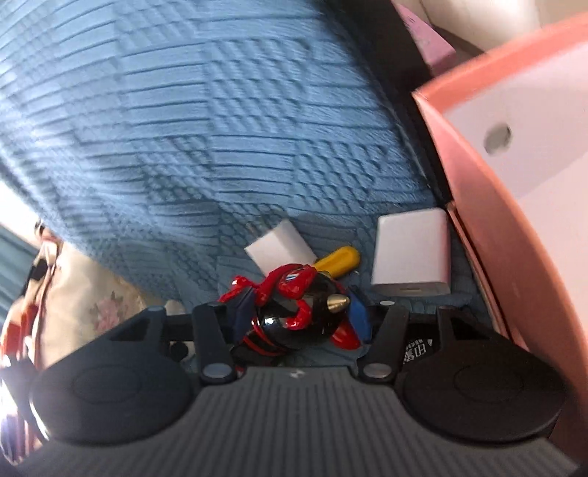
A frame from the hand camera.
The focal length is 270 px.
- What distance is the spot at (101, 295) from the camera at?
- 29.0 centimeters
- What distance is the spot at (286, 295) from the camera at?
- 12.2 centimeters
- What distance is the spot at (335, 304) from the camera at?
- 12.2 centimeters
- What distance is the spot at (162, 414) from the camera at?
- 3.9 centimeters
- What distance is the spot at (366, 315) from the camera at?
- 10.1 centimeters
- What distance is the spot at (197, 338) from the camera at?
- 7.0 centimeters
